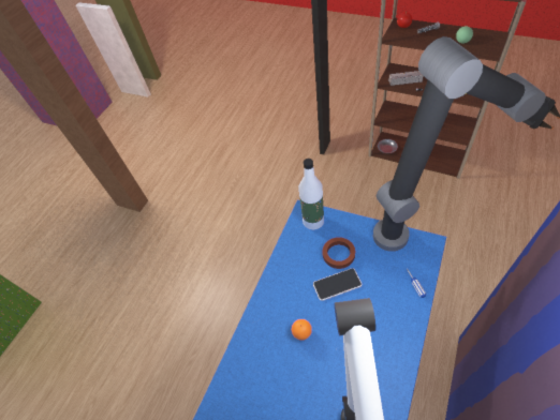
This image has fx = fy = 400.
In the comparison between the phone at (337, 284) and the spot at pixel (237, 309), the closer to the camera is the phone at (337, 284).
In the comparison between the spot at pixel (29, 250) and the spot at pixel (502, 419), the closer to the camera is the spot at pixel (502, 419).
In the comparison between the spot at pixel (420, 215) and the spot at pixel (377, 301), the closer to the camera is the spot at pixel (377, 301).
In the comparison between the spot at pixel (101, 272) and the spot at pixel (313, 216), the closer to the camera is the spot at pixel (313, 216).
